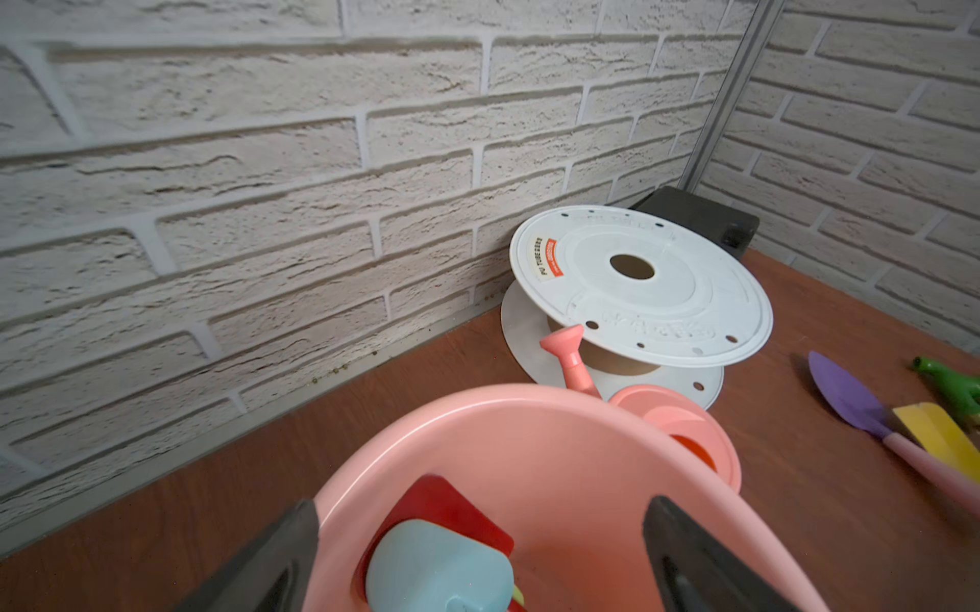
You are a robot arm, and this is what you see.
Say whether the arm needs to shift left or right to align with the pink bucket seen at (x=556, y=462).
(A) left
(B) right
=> B
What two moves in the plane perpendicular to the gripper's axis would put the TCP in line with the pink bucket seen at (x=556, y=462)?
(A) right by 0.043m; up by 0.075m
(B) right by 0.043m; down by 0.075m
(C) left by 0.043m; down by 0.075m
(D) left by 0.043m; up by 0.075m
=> B
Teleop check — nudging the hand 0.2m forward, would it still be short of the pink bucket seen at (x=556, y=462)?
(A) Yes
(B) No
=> B
